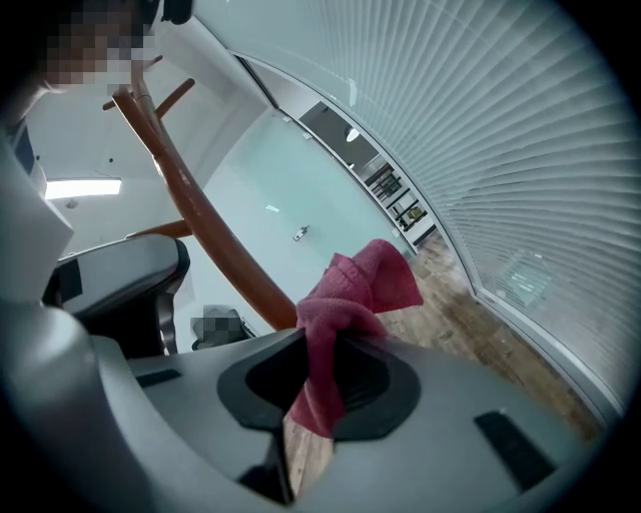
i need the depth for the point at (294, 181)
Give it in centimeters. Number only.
131.8

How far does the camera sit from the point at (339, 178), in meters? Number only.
1.261

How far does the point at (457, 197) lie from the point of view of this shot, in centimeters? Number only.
33.4

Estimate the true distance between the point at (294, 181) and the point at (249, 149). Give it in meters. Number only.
0.648

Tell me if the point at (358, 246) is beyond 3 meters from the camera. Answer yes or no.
No.

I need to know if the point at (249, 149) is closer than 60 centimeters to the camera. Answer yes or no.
No.

